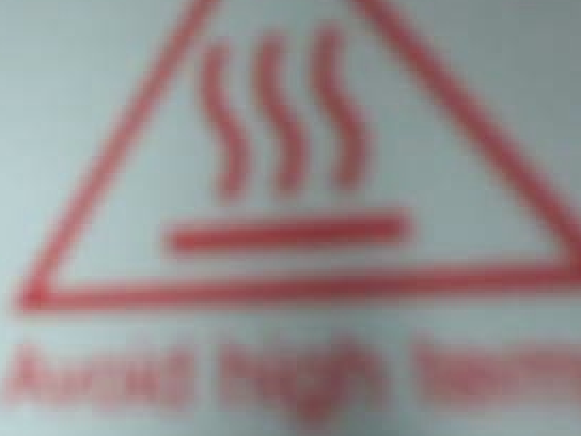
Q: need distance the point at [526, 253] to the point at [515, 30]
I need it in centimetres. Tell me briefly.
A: Roughly 1.0cm.
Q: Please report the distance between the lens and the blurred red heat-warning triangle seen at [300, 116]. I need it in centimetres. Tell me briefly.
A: Roughly 4.7cm.
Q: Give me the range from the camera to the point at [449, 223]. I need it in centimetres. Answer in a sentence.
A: The point at [449, 223] sits about 4.4cm away.
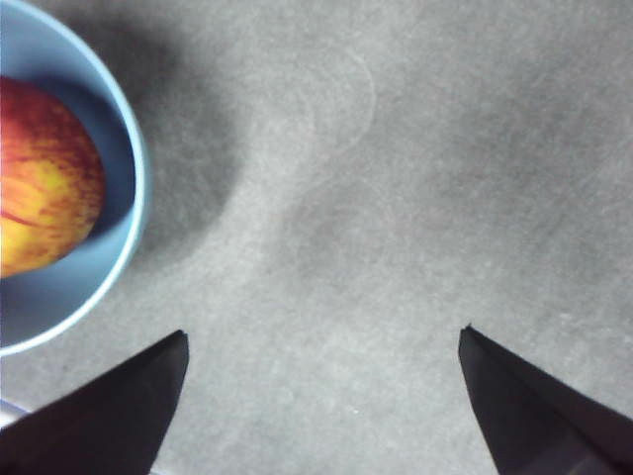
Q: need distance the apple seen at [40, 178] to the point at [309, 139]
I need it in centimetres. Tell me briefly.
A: Roughly 10.8cm.
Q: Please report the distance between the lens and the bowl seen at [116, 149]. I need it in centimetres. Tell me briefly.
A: Roughly 19.4cm.
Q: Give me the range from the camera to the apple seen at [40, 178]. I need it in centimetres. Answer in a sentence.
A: The apple seen at [40, 178] sits about 14.1cm away.
